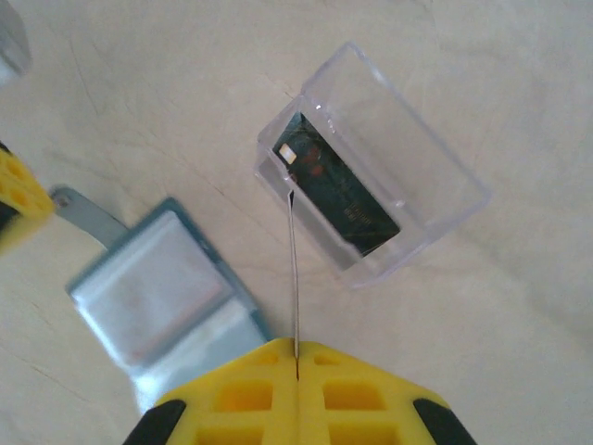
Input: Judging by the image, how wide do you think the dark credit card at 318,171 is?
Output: 2.8cm
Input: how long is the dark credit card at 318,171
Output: 8.5cm
